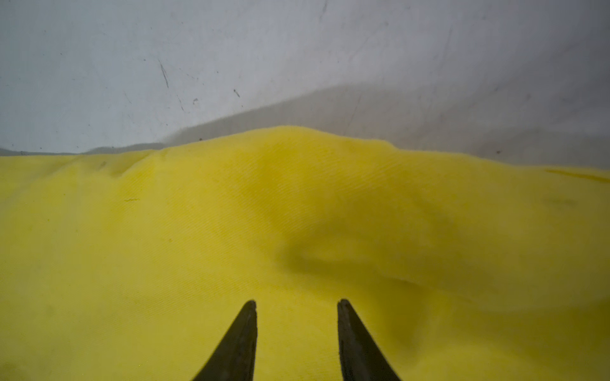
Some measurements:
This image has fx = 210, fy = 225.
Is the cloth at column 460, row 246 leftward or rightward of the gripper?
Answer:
Right, no doubt.
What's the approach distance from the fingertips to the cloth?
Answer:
Around 0.5 cm forward.
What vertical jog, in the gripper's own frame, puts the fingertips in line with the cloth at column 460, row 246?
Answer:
It's 2.8 cm up.
